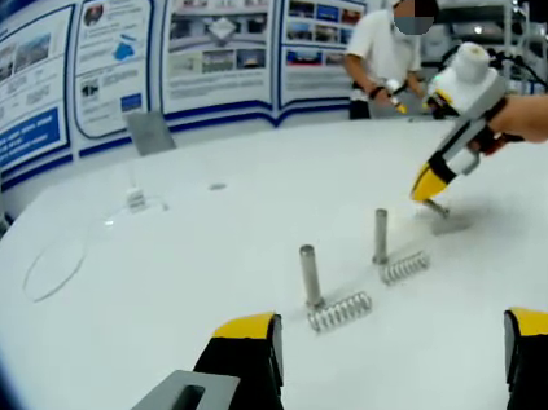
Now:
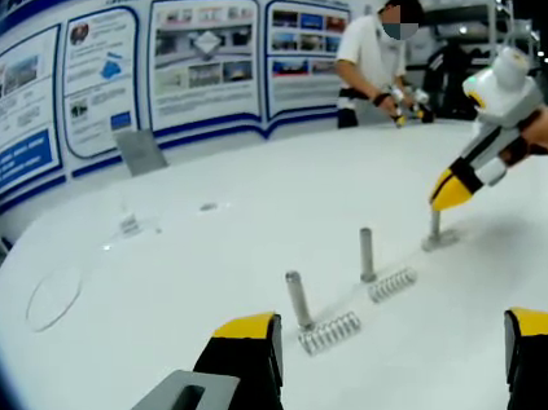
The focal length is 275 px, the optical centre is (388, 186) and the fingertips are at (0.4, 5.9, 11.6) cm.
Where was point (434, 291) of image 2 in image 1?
[446, 276]
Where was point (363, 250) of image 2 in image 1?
[377, 231]
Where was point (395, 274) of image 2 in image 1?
[408, 258]
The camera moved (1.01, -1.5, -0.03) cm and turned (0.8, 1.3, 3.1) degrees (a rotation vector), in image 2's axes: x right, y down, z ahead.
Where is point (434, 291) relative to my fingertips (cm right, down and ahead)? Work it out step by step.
Match in image 1: (446, 276)
Lens distortion: too large to triangulate
Estimated depth ≈ 25.5 cm
Right of the camera ≈ 4.6 cm
Down from the camera ≈ 10.4 cm
Offset = (right, down, depth) − fingertips = (4.6, 10.4, 25.5) − (0.4, 5.9, 11.6) = (4.2, 4.5, 13.9) cm
If I closed now, would that point be between the fingertips? no
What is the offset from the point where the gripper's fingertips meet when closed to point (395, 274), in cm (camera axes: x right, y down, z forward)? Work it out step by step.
Match in image 1: (408, 258)
Lens distortion: too large to triangulate
Estimated depth ≈ 27.0 cm
Right of the camera ≈ 0.8 cm
Down from the camera ≈ 9.0 cm
Offset = (right, down, depth) − fingertips = (0.8, 9.0, 27.0) − (0.4, 5.9, 11.6) = (0.4, 3.1, 15.4) cm
If I closed now, would that point be between the fingertips? no
